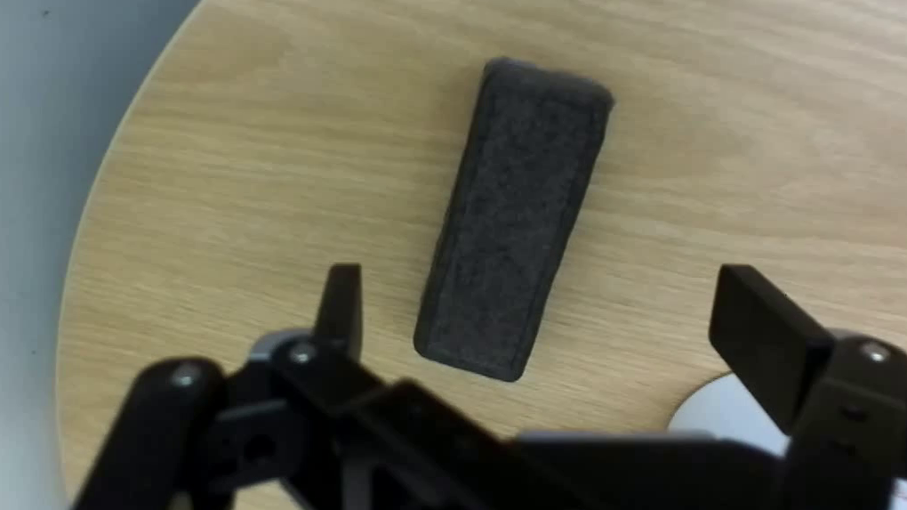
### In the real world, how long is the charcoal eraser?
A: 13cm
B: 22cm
A

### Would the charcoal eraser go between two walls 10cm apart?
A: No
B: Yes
B

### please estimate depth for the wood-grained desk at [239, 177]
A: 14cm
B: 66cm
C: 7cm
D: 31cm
D

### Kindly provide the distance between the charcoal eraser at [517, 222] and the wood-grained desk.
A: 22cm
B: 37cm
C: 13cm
C

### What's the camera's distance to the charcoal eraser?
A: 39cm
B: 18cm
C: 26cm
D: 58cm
C

